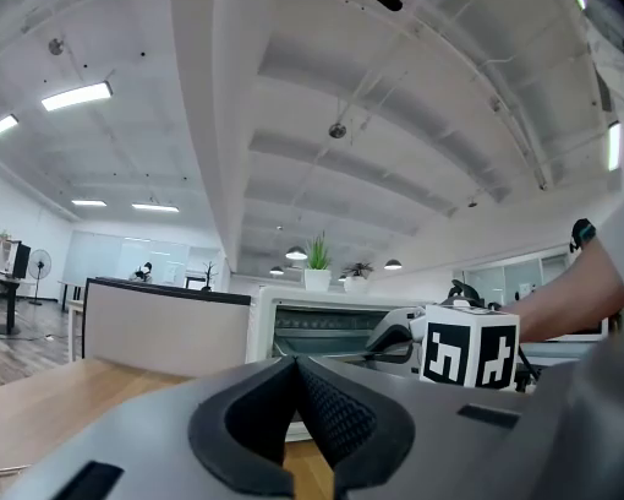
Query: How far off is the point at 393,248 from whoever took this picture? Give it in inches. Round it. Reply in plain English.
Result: The point at 393,248 has a depth from the camera of 246in.
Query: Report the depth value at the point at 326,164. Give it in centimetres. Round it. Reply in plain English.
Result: The depth of the point at 326,164 is 342cm.
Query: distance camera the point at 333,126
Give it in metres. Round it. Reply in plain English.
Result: The z-distance from the camera to the point at 333,126 is 1.89m.
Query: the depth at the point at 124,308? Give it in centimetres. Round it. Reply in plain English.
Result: The distance from the camera to the point at 124,308 is 36cm.
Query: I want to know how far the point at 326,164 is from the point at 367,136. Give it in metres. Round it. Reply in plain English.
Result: The point at 326,164 and the point at 367,136 are 0.92m apart.
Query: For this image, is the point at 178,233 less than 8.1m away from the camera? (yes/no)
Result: yes
